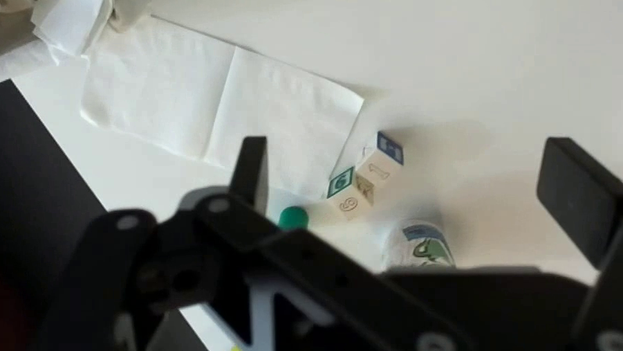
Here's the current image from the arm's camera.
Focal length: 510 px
The cloth at (x=183, y=90) lies at roughly 18 inches from the camera.
Lengthwise, the cloth at (x=183, y=90) comes in at around 10 inches.
